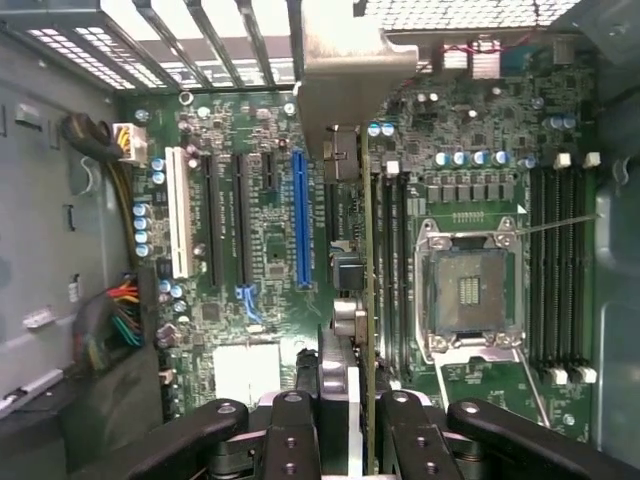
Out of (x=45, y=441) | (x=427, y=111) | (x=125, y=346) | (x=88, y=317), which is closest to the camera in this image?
(x=45, y=441)

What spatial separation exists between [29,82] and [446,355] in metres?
0.286

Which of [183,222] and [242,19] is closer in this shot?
[242,19]

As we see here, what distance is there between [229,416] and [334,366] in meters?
0.035

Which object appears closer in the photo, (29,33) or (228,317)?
(29,33)

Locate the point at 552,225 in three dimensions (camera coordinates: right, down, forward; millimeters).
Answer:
(161, -13, 270)

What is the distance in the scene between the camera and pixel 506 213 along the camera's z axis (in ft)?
0.900

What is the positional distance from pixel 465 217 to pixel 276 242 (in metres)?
0.132

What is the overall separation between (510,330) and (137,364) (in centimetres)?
24.8

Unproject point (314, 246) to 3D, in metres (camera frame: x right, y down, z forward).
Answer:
(-0.003, 0.001, 0.273)

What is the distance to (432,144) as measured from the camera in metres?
0.270

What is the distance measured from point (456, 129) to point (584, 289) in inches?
5.78

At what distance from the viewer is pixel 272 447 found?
0.263ft

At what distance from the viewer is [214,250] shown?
27.0cm

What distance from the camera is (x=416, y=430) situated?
0.087 meters

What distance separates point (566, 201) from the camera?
10.67 inches

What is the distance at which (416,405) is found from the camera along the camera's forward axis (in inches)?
4.02

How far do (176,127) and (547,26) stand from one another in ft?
0.783

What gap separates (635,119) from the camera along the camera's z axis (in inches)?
9.39

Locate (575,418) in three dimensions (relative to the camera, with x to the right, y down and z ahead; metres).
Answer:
(0.189, 0.128, 0.287)

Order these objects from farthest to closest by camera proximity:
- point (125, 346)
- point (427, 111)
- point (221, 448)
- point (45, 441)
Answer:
point (427, 111), point (125, 346), point (45, 441), point (221, 448)

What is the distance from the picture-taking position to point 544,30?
9.13 inches
